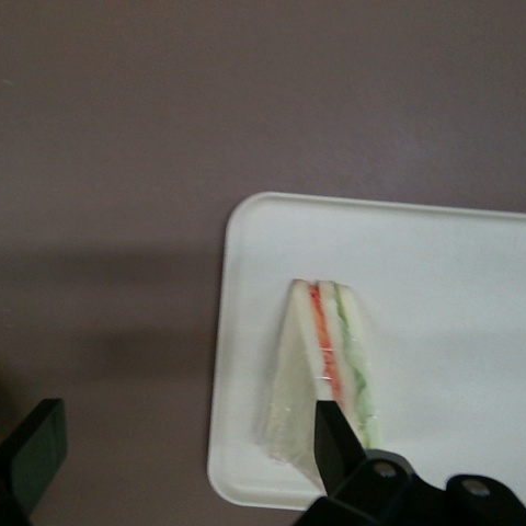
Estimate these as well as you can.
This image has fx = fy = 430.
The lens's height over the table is 34.5 centimeters.
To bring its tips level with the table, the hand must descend 19.0 centimeters.
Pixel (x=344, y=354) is 5.0 centimeters above the table.
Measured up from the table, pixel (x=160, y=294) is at 0.0 centimeters.
